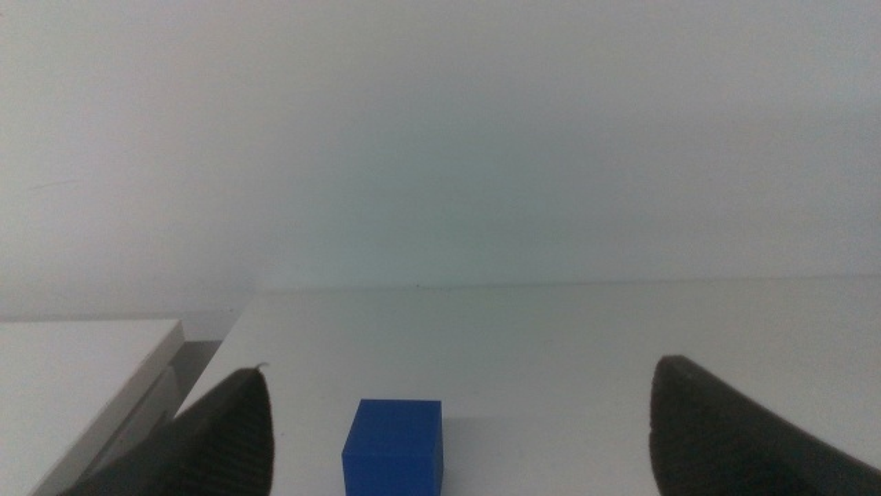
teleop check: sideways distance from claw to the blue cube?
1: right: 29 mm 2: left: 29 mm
2: left: 29 mm
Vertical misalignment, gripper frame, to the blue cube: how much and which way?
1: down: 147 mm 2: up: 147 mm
1: down: 147 mm
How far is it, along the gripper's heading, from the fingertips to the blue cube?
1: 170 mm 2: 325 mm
1: 170 mm
